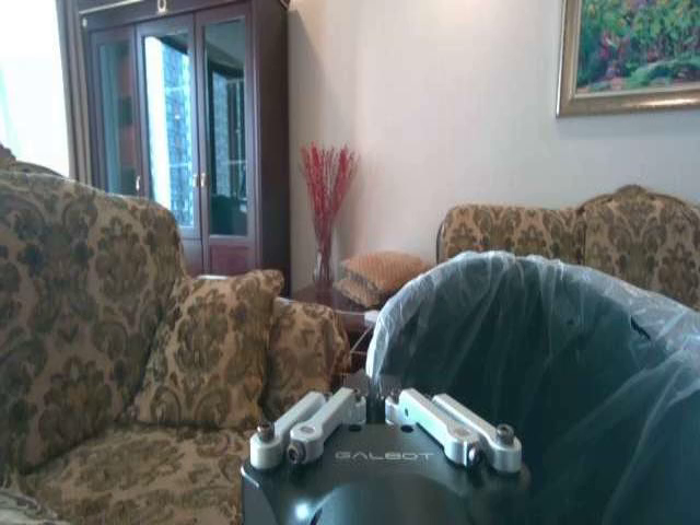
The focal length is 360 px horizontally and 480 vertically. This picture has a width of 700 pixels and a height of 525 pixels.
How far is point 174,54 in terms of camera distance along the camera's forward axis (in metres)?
2.546

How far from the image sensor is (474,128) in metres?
2.282

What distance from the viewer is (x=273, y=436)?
0.130 m

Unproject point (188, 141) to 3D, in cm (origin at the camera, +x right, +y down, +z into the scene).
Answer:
(-117.8, -65.9, 254.1)

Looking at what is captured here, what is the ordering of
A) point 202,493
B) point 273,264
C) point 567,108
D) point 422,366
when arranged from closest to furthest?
point 422,366, point 202,493, point 567,108, point 273,264

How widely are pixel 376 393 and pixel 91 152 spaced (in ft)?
11.342

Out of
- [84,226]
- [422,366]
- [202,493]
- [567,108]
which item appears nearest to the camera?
[422,366]

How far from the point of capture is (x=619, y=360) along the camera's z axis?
0.255 meters

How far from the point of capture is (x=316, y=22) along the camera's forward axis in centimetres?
258.8

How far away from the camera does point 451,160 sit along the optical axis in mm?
2340

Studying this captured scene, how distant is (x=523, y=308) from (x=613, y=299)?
6.1 cm

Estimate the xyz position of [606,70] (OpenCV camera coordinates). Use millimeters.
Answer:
(1458, -833, 2021)

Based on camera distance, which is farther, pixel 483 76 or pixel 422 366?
pixel 483 76

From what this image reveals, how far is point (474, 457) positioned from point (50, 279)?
1176mm

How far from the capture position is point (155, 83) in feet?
8.601

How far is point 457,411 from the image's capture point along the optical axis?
5.73 inches

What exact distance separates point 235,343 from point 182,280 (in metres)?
0.375

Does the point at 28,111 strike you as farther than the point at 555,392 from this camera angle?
Yes

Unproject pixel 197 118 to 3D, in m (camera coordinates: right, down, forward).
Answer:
(-1.076, -0.754, 2.451)

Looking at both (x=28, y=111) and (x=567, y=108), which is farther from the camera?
(x=28, y=111)

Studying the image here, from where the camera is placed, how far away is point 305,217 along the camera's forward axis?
8.916ft

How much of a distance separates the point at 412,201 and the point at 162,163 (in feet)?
6.094

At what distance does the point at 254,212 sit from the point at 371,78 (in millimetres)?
1071
